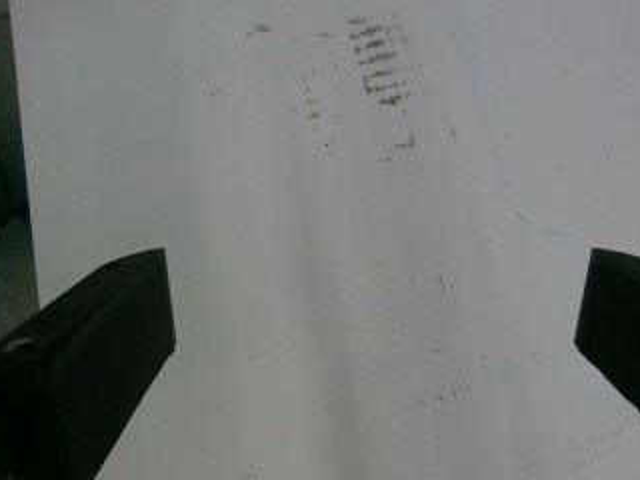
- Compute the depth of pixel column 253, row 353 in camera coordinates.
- About 256 millimetres
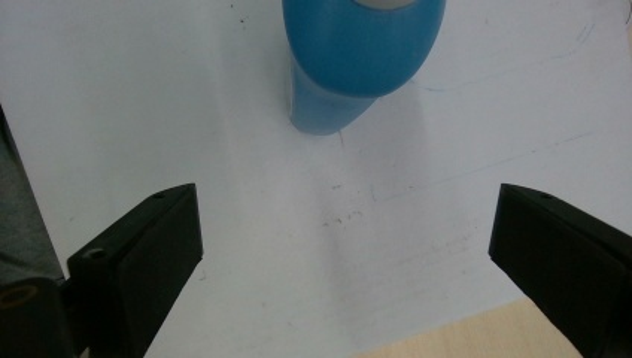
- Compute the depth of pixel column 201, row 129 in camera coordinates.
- About 250 millimetres
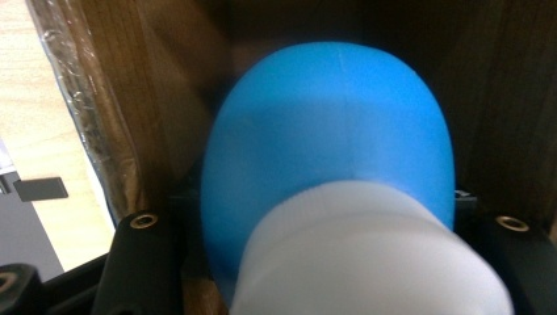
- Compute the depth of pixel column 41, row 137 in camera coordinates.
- About 246 millimetres
